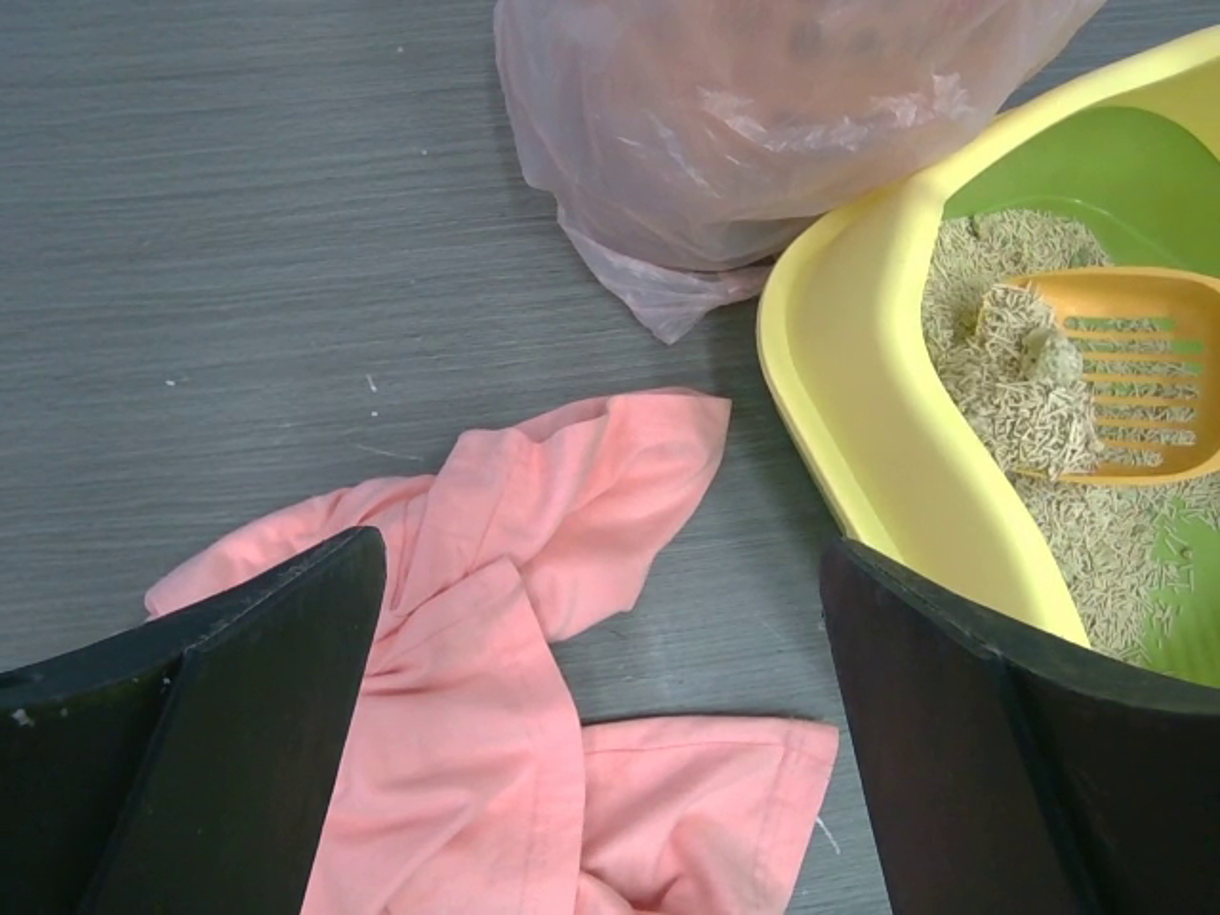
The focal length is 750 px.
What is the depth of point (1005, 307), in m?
0.37
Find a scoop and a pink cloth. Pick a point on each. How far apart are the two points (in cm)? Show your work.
Scoop: at (1127, 372), depth ≈ 37.1 cm
Pink cloth: at (494, 649), depth ≈ 35.4 cm
Gap across the image ≈ 34.1 cm
Depth gap = 37.1 − 35.4 = 1.7 cm
Straight-line distance = √(gap across the image² + depth gap²) = √(34.1² + 1.7²) = 34.1 cm
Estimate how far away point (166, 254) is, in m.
0.42
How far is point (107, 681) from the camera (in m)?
0.07
